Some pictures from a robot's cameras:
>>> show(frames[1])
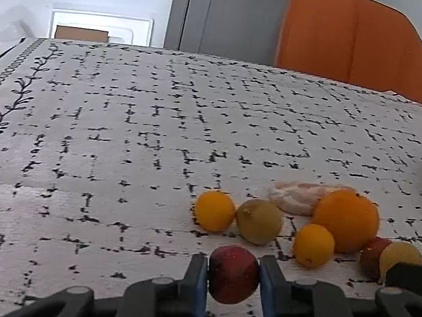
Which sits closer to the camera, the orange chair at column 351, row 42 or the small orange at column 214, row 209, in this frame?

the small orange

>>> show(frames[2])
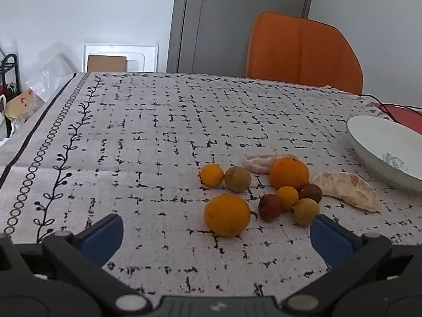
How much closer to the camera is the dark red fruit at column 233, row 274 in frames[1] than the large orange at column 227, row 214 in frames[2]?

9.9 cm

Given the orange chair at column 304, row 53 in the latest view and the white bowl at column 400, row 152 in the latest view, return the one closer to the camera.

the white bowl

